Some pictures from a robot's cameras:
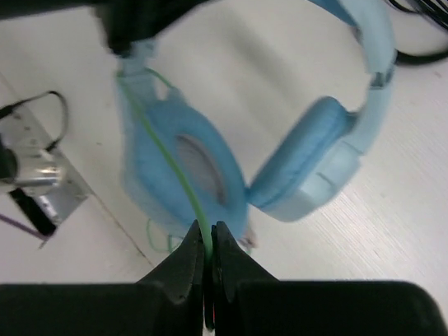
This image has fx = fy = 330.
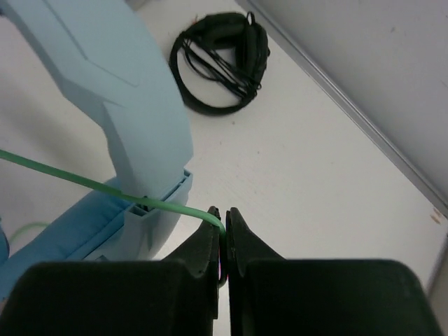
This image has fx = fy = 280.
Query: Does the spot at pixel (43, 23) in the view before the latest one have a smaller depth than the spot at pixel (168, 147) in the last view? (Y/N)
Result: N.
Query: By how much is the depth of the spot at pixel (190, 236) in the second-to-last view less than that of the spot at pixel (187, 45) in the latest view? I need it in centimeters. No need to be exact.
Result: 36 cm.
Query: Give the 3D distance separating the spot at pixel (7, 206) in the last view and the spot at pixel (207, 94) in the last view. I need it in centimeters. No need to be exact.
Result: 34 cm.
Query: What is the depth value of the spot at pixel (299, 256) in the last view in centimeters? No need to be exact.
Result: 49 cm.
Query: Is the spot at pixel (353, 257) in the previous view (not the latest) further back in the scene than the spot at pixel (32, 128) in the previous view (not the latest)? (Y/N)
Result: N.
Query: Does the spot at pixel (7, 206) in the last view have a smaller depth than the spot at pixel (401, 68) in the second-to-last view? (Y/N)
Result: Y.
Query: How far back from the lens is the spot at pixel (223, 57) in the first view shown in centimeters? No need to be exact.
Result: 49 cm.
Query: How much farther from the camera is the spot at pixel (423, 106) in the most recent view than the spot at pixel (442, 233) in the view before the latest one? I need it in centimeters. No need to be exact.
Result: 10 cm.
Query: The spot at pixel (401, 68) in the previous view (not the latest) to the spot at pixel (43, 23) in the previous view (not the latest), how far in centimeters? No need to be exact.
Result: 56 cm.
